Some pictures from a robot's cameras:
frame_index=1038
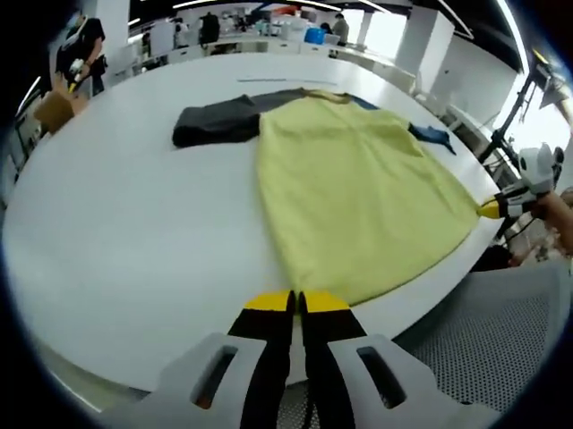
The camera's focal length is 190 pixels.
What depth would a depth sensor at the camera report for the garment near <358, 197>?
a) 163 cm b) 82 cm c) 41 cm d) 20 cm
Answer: d) 20 cm
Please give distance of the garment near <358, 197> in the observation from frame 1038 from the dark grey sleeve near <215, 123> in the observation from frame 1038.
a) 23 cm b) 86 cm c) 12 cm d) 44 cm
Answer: a) 23 cm
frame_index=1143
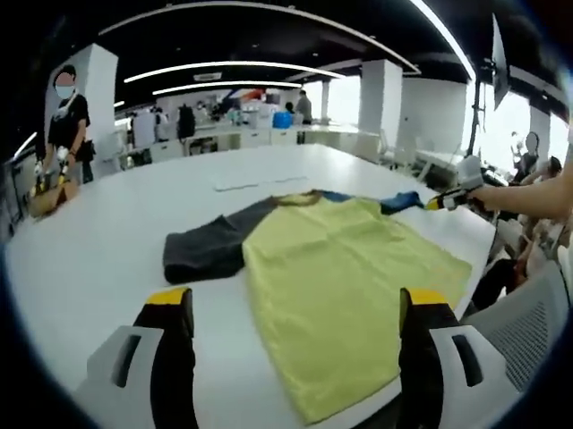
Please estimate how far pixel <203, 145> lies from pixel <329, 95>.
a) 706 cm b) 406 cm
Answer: b) 406 cm
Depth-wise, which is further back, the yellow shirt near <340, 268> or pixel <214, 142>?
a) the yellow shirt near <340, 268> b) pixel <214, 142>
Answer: b) pixel <214, 142>
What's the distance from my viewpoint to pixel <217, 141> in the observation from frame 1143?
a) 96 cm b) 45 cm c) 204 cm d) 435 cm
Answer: d) 435 cm
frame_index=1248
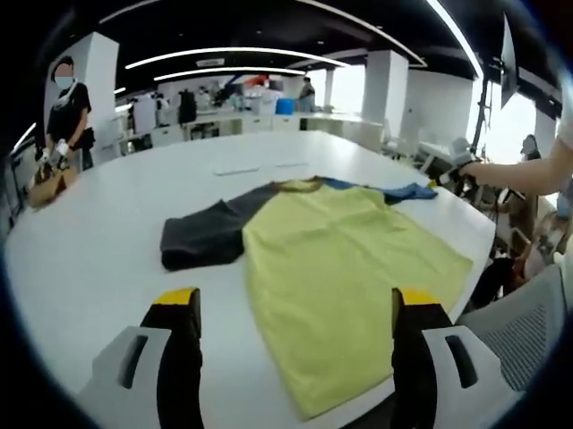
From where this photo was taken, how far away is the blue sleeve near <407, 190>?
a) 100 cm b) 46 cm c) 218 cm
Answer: b) 46 cm
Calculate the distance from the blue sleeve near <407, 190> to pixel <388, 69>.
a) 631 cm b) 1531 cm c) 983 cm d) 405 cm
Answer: d) 405 cm
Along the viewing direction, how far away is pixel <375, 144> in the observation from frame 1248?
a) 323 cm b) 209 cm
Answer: a) 323 cm
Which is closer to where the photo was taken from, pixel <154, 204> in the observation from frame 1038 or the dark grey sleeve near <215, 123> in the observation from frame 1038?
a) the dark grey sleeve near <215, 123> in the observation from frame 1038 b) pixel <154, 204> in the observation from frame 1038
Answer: b) pixel <154, 204> in the observation from frame 1038
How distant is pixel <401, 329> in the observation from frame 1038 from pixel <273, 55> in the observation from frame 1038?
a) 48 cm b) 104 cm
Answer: b) 104 cm
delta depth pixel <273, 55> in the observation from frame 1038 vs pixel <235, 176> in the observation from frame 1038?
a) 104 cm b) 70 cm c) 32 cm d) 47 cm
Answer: d) 47 cm
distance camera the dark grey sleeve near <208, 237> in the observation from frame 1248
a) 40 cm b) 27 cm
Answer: b) 27 cm
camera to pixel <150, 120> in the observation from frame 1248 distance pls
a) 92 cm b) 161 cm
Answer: b) 161 cm
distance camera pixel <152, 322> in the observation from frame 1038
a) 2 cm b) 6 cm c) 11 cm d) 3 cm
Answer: c) 11 cm
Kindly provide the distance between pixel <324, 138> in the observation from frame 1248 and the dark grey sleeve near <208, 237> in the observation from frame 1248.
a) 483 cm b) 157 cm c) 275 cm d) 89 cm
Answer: d) 89 cm
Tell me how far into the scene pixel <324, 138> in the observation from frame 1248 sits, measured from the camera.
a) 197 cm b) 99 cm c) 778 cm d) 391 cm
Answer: b) 99 cm
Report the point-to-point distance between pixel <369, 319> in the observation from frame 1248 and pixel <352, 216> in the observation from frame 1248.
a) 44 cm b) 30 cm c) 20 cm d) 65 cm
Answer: c) 20 cm
